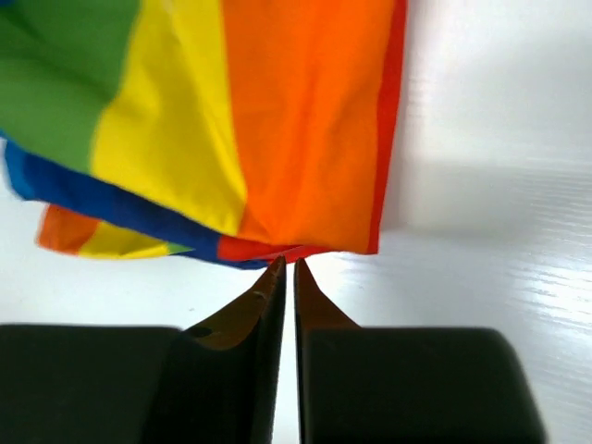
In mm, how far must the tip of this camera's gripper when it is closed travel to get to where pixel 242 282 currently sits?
78

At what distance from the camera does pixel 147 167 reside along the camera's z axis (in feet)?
0.510

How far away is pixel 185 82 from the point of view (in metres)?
0.157

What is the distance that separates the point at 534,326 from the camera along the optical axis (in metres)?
0.171

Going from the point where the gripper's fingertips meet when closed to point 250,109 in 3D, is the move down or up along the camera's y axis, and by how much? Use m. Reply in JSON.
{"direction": "up", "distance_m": 0.065}

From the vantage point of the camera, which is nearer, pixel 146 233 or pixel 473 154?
pixel 473 154

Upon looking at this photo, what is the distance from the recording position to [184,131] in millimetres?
159

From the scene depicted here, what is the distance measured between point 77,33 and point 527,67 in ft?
0.617

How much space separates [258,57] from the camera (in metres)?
0.147

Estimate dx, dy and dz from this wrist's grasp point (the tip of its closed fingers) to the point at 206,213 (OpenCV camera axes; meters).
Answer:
(-0.038, -0.022, 0.013)

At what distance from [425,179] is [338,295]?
78mm

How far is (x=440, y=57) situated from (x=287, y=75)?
65 mm

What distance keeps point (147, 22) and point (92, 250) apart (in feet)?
0.449

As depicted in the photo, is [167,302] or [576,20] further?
[167,302]

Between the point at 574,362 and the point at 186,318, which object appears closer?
the point at 574,362

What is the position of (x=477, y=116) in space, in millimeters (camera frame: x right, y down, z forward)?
(74, -44, 153)

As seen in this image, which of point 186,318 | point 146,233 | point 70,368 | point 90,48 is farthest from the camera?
point 186,318

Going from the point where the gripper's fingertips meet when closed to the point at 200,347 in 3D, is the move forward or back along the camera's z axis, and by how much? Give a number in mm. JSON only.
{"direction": "back", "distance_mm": 109}

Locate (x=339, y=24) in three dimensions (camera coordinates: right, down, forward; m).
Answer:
(0.013, -0.073, 0.136)

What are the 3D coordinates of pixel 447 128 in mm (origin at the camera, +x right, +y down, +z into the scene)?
(63, -40, 158)

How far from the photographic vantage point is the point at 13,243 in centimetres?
27.8

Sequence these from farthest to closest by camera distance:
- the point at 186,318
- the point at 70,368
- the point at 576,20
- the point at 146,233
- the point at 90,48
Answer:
the point at 186,318
the point at 146,233
the point at 90,48
the point at 576,20
the point at 70,368

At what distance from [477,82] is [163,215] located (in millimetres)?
158

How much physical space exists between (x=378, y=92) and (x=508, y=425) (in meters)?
0.135

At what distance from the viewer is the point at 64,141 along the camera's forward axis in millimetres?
153

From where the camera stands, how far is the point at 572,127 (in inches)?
5.65

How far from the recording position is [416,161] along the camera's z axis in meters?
0.166
